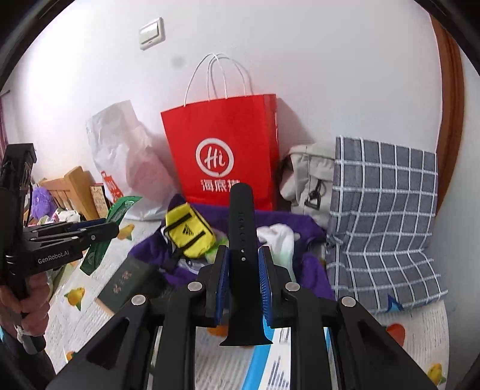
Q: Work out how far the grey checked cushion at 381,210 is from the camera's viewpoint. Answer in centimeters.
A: 26.4 cm
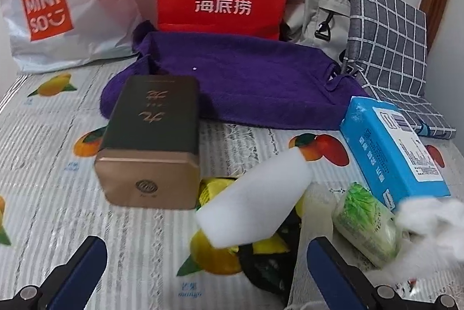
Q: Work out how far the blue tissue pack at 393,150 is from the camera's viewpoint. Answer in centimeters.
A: 21.4 cm
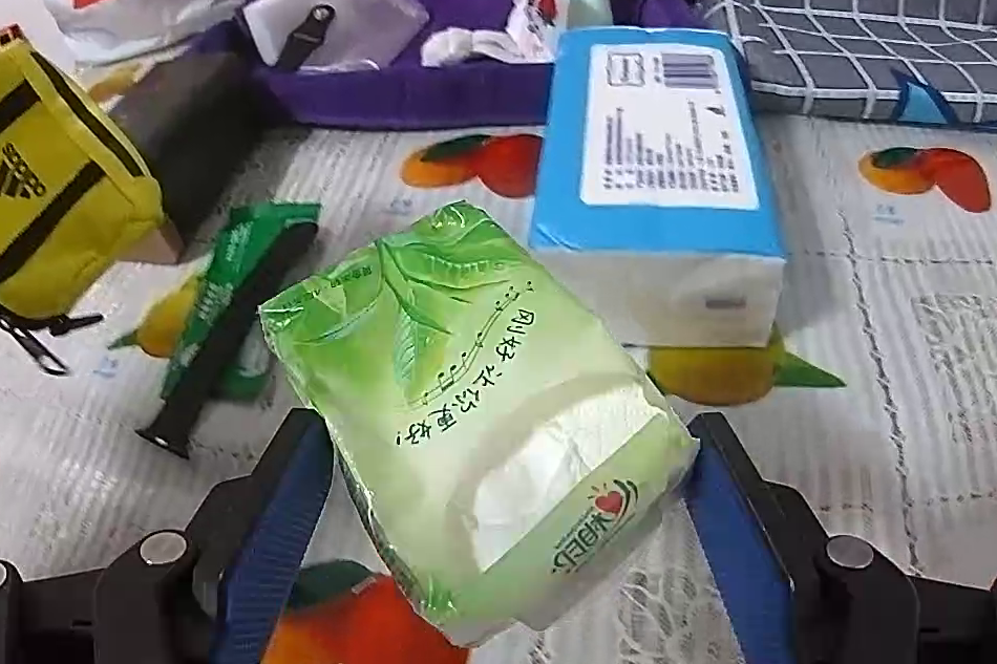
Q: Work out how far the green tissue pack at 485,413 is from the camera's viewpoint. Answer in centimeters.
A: 10.6 cm
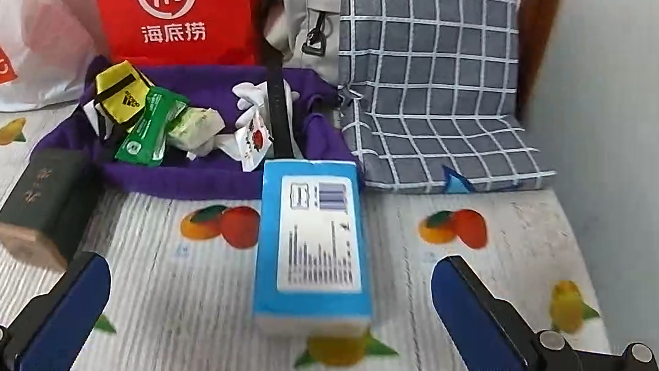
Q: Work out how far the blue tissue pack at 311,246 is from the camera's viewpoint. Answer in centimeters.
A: 29.4 cm
